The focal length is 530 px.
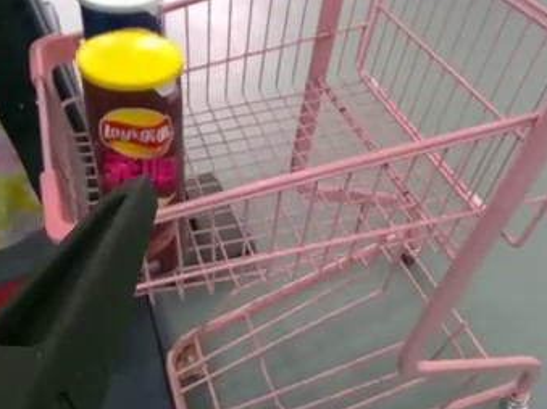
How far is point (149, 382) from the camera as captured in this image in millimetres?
939

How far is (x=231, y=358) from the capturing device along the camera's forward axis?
1.020 metres

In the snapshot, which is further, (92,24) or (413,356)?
(413,356)

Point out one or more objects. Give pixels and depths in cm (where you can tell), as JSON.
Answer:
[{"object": "pink cart", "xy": [515, 203]}, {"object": "red can", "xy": [129, 131], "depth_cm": 37.9}]

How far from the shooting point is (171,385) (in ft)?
3.063

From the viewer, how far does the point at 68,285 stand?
0.089 metres

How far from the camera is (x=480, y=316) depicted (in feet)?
3.663

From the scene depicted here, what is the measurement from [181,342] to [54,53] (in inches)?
22.87

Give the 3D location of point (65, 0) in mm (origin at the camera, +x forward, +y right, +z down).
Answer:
(2180, -815, -803)

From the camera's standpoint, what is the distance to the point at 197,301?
1114 millimetres

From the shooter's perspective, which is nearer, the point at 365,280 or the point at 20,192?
the point at 20,192

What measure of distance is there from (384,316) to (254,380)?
296 millimetres

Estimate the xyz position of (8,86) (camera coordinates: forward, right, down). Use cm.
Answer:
(77.8, -36.8, -16.5)

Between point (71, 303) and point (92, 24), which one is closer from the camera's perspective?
point (71, 303)

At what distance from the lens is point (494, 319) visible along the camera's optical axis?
110.7 centimetres

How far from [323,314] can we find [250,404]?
0.797 ft

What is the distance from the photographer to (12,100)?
31.20 inches

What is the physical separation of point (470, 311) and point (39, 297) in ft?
3.796
